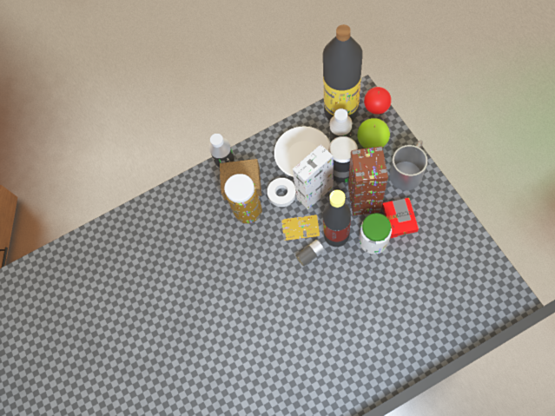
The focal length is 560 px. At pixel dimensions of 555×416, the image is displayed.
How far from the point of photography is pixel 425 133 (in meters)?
2.309

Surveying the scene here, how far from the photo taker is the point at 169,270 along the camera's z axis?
4.349 ft

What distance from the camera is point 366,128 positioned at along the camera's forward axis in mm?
1340

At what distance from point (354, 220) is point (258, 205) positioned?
0.234 m

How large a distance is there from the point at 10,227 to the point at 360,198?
1.659m

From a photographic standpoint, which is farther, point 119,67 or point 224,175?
point 119,67

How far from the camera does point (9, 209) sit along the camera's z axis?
228.4 centimetres

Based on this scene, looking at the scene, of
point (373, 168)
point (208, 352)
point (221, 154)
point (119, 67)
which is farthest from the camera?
point (119, 67)

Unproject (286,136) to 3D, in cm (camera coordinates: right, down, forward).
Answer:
(2.2, -18.0, 141.0)

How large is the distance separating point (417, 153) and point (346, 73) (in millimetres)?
260

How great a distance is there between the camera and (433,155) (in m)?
2.267

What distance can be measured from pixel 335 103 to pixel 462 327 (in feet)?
1.934

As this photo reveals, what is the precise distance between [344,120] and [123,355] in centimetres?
73.5

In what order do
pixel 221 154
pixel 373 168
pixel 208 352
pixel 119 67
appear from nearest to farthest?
pixel 373 168, pixel 208 352, pixel 221 154, pixel 119 67

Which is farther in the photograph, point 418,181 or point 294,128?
point 294,128

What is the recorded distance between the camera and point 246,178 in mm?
1235

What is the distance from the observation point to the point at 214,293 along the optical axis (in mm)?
1295

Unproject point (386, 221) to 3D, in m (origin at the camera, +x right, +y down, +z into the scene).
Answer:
(0.236, 0.028, 1.214)

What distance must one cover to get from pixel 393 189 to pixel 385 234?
0.184m

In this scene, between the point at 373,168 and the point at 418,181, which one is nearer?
the point at 373,168

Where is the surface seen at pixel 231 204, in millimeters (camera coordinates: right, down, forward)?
(-103, -8, 1251)

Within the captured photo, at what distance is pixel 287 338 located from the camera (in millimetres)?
1242

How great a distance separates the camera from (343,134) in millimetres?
1326
